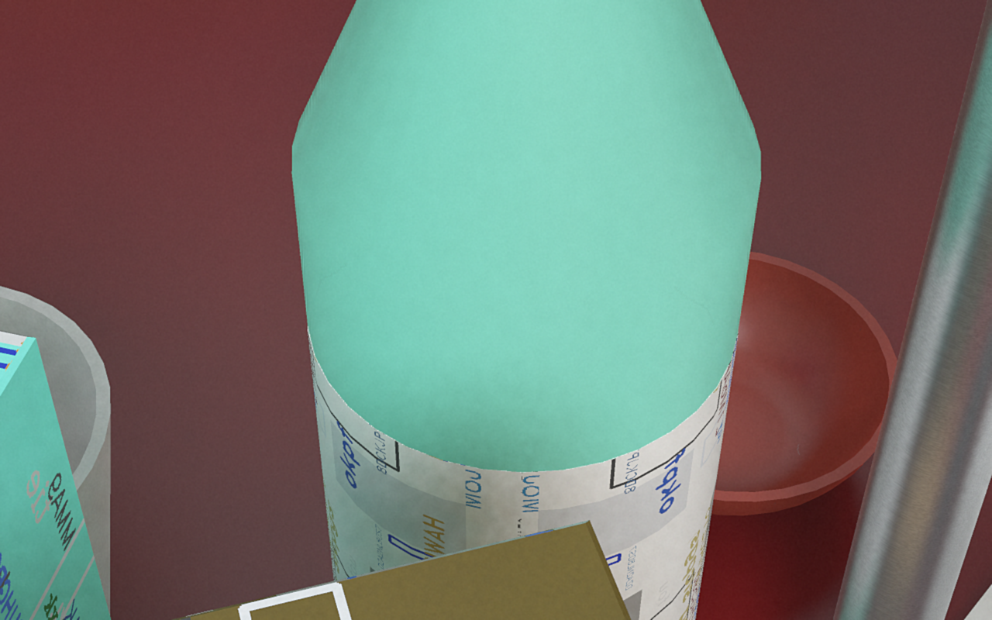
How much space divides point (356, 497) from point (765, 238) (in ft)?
0.850

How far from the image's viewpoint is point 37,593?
260mm

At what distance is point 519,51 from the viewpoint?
0.803 feet

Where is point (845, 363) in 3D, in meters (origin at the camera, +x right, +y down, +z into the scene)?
(0.096, 0.015, 0.483)

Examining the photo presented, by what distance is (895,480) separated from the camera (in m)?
0.319

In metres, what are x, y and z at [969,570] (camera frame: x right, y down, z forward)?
(0.122, 0.067, 0.456)

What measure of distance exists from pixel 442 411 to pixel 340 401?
26 millimetres

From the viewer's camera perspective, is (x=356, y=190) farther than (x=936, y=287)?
No

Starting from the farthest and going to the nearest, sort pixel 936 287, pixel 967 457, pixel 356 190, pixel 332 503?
pixel 332 503
pixel 967 457
pixel 936 287
pixel 356 190

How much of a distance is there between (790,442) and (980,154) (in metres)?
0.225

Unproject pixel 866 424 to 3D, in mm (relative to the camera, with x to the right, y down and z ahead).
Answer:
(97, 30, 465)

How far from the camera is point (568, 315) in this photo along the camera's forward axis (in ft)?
0.854

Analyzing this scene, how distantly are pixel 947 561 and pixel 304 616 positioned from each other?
0.185 m

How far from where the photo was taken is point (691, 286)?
26.9cm

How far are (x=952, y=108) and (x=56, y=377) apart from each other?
0.320 meters

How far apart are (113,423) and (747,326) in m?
0.179

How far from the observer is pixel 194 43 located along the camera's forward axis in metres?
0.608

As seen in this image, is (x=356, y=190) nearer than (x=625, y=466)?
Yes

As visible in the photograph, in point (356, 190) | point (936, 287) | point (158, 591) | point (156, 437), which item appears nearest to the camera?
point (356, 190)

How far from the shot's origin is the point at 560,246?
0.840ft

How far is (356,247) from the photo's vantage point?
10.49 inches

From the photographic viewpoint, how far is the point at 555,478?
0.944 feet
